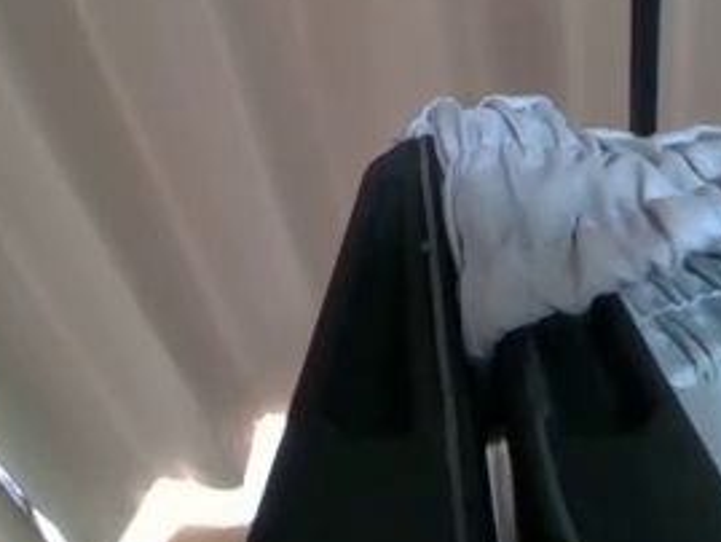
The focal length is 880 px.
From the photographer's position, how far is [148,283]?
35.87 inches

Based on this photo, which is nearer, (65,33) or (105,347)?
(65,33)

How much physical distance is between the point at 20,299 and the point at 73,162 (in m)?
0.167

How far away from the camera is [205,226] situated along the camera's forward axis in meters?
0.917

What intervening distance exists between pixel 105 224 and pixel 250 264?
0.174 metres

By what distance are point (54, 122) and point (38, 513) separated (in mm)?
495

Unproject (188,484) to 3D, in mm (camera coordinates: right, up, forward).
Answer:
(-215, -264, 1128)

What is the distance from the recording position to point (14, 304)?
2.872ft

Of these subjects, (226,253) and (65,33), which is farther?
(226,253)

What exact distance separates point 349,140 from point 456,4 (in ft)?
0.606

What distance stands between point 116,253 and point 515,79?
48.4 cm

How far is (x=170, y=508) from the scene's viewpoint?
1133 mm

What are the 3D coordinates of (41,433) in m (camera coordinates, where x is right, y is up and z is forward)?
(-0.346, -0.174, 0.977)

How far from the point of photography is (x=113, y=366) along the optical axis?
95.8 centimetres

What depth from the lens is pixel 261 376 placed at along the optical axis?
108.8cm

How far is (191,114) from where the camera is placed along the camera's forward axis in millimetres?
828

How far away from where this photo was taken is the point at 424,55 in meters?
0.919

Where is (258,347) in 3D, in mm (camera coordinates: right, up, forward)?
(-120, -87, 1053)

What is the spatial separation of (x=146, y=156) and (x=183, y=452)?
1.303 feet

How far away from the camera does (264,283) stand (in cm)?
98.3
